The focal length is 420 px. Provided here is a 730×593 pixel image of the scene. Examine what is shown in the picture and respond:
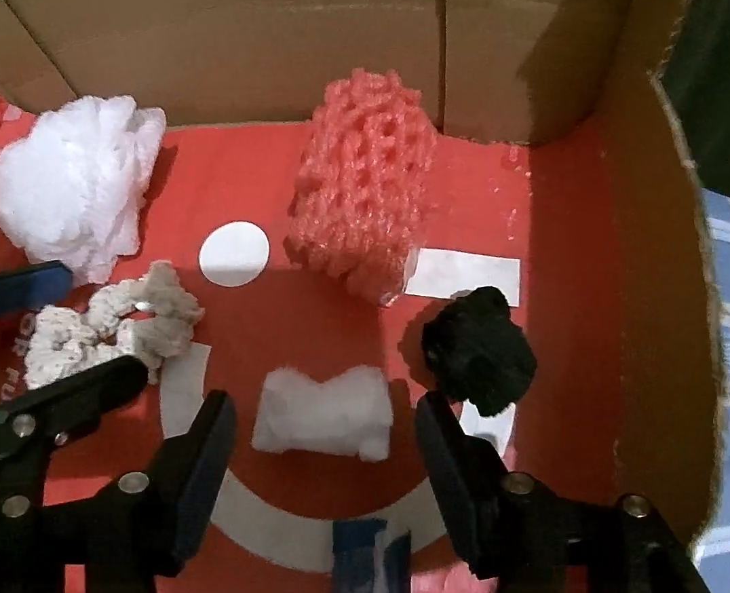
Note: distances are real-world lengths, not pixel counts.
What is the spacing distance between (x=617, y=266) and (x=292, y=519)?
0.144 meters

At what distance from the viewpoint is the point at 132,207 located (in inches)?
6.36

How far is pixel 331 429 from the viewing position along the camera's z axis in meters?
0.124

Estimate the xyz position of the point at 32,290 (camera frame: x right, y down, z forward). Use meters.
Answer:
(-0.133, -0.002, 0.129)

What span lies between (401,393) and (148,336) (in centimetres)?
9.6

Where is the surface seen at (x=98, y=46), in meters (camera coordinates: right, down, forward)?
(-0.132, -0.129, 0.153)

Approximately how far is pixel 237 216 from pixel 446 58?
11.5 centimetres

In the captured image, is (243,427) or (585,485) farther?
(243,427)

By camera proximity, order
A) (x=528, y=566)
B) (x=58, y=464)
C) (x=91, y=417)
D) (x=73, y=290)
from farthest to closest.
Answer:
(x=73, y=290)
(x=58, y=464)
(x=91, y=417)
(x=528, y=566)

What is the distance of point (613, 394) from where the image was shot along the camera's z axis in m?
0.114

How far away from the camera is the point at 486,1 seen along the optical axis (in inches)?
4.65

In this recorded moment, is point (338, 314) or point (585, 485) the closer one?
point (585, 485)

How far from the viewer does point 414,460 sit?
0.453 ft

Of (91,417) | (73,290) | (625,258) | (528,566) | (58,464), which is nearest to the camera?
(528,566)

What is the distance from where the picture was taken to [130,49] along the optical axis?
15.6 centimetres

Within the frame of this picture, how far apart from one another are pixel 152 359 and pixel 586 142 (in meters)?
0.201

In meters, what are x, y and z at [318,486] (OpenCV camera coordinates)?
(-0.015, 0.067, 0.136)

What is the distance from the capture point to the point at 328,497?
135 mm

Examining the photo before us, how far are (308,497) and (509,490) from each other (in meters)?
0.082

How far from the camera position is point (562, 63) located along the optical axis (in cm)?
13.4

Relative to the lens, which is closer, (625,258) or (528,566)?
(528,566)

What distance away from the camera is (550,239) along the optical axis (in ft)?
0.526

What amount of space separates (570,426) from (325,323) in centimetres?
9.8
